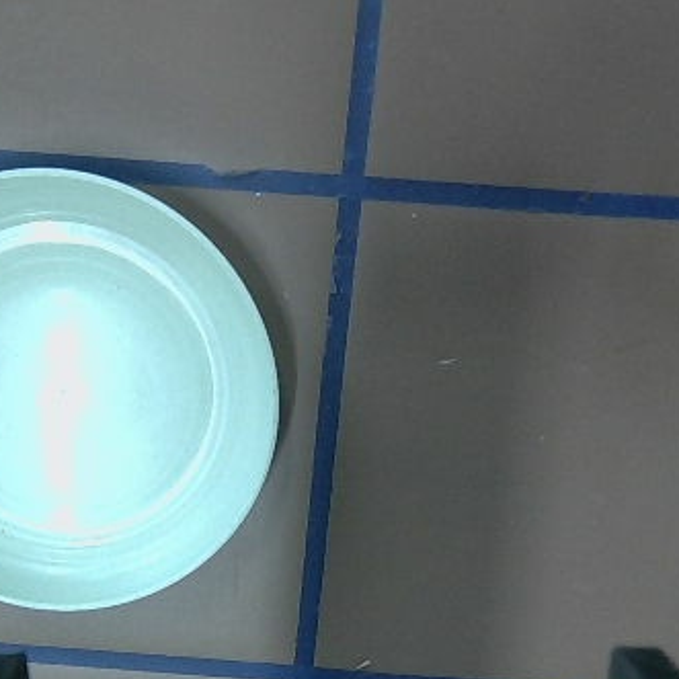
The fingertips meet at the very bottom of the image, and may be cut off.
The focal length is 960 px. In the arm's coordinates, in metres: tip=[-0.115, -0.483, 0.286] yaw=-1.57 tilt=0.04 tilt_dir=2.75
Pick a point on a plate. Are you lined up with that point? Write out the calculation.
Plate: at (56, 376)
Going straight down, the gripper lands at: (298, 368)
Gap right in the picture ~ -0.108 m
Gap up in the picture ~ -0.001 m
Picture right, in the arm's axes = (cos(yaw), sin(yaw)) = (cos(-1.57), sin(-1.57)) = (0.001, -1.000)
Picture up, in the arm's axes = (-sin(yaw), cos(yaw)) = (1.000, 0.001)
Move = gap right * picture right + gap up * picture up = -0.108 * (0.001, -1.000) + (-0.001) * (1.000, 0.001) = (-0.001, 0.108) m
Target = tip + move = (-0.115, -0.483) + (-0.001, 0.108) = (-0.116, -0.375) m
Distance to move = sqrt((-0.001)**2 + 0.108**2) = 0.108 m
Lined up (within 0.02 m)? 0.108 >= 0.02, so no
